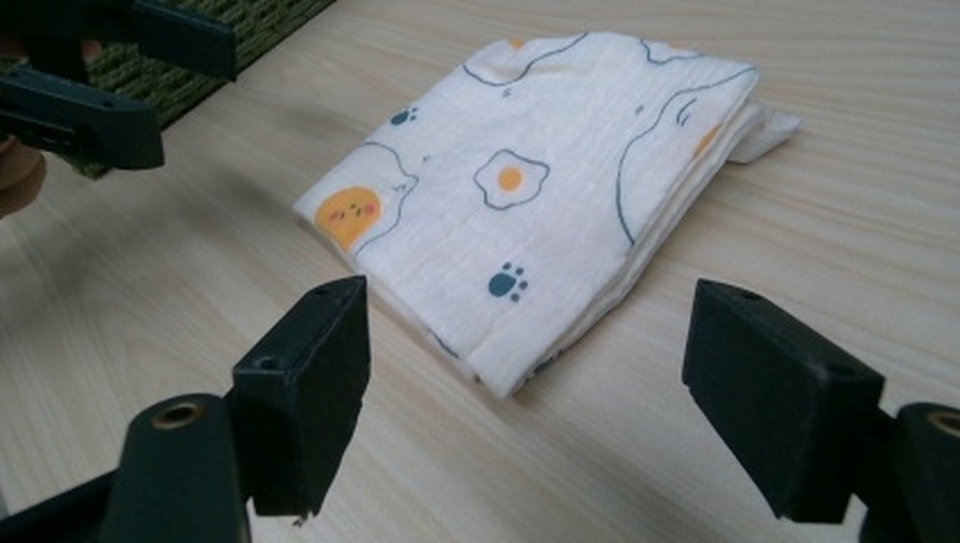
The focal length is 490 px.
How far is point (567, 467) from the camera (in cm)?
14.9
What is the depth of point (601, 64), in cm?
20.6
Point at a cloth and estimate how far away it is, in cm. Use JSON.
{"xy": [501, 207], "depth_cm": 19.8}
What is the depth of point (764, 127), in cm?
18.9
